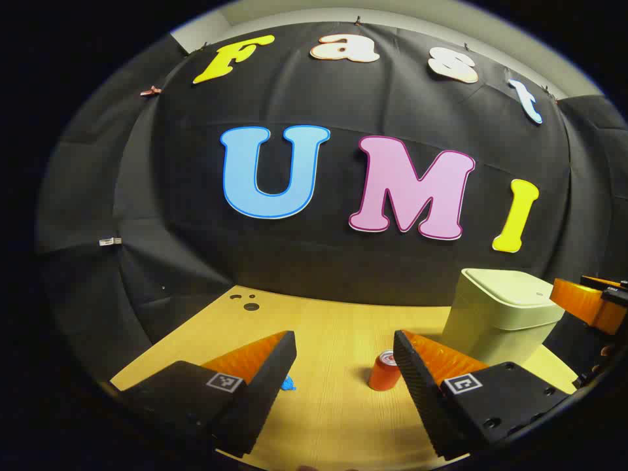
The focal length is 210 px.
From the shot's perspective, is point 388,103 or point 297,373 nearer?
point 297,373

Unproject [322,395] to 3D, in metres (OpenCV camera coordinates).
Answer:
(0.000, 0.374, 0.313)

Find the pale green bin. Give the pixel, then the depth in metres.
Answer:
[503,314], 0.191 metres

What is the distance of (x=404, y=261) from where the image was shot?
1.946 ft

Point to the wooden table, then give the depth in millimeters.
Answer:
(330, 314), 640 millimeters

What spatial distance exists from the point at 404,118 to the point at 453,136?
6.40 inches

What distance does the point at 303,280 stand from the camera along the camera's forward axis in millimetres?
684

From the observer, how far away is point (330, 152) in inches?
21.66

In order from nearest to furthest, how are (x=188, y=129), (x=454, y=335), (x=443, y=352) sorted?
1. (x=443, y=352)
2. (x=454, y=335)
3. (x=188, y=129)

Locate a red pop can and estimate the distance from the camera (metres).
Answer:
(384, 370), 0.297 metres

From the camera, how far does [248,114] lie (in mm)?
547

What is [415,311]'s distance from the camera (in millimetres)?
645

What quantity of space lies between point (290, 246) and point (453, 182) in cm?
54.4

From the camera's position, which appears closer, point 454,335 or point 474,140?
point 454,335

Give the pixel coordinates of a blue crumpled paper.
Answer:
(288, 384)

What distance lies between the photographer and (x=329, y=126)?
52.9 cm

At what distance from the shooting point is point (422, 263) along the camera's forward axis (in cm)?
58.1

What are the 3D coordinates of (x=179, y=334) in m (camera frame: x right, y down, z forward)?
(-0.395, 0.305, 0.438)

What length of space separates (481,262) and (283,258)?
25.64 inches

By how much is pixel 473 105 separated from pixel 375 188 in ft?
1.638

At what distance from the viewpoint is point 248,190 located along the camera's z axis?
1.977 ft
